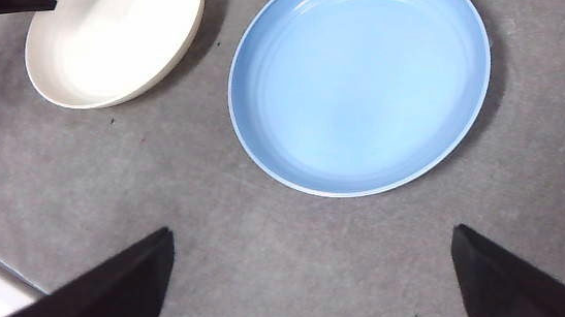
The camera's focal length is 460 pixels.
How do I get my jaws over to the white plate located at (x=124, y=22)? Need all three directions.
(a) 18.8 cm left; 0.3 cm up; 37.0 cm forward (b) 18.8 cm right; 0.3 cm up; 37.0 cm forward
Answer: a
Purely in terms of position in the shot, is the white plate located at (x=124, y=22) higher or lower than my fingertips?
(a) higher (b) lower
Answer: a
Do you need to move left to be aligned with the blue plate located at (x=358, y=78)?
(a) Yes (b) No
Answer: b
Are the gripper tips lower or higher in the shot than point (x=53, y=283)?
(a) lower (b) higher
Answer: b
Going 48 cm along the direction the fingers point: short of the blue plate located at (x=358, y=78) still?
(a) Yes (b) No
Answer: b
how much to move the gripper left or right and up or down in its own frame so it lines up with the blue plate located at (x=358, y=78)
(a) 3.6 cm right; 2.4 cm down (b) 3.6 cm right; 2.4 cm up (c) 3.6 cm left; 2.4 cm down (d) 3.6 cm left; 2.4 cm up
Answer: a
